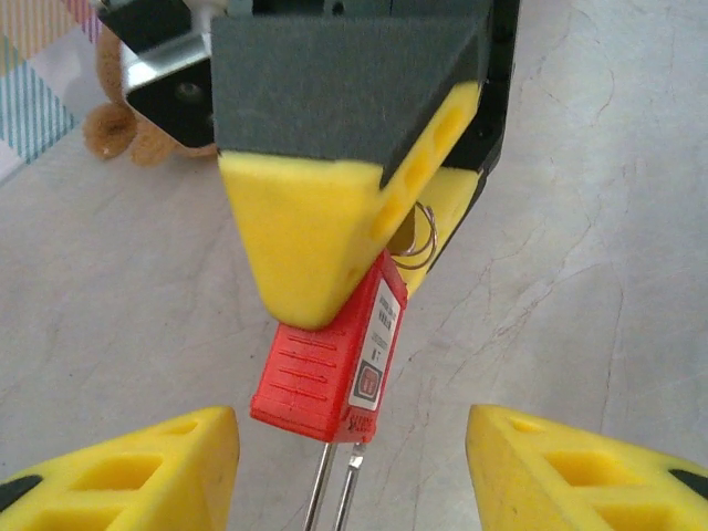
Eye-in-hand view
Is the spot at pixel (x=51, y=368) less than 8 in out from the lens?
Nope.
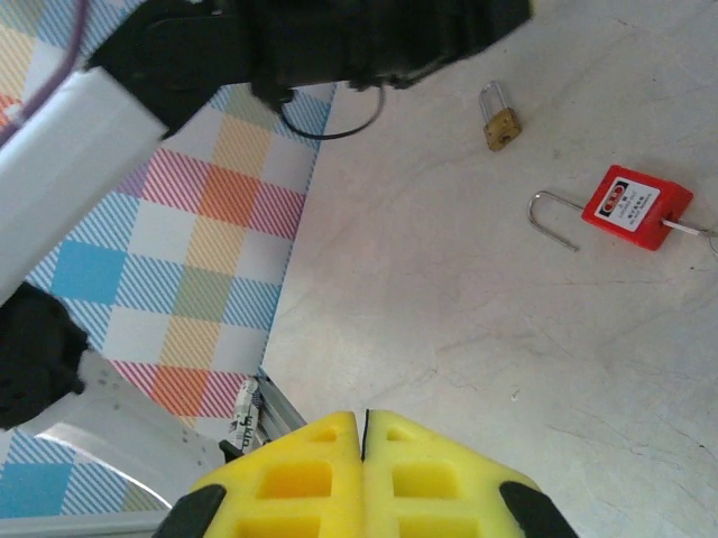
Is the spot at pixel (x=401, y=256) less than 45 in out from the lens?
Yep.
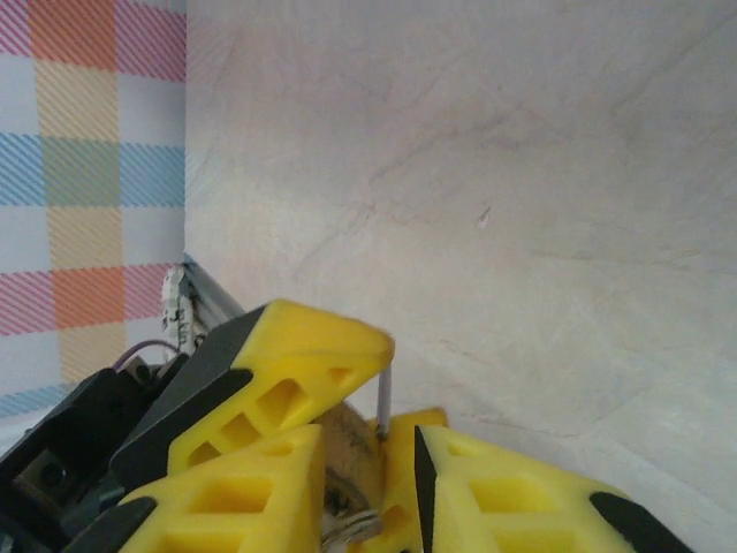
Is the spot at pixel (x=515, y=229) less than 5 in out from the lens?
Nope.
